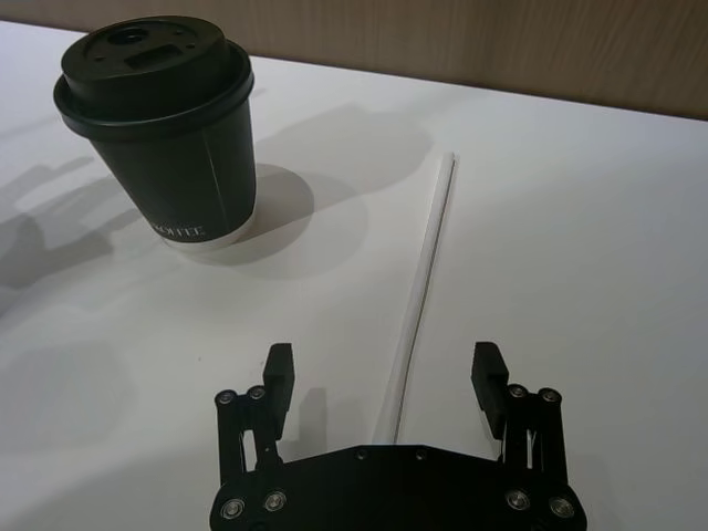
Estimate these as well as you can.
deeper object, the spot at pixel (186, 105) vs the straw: The straw
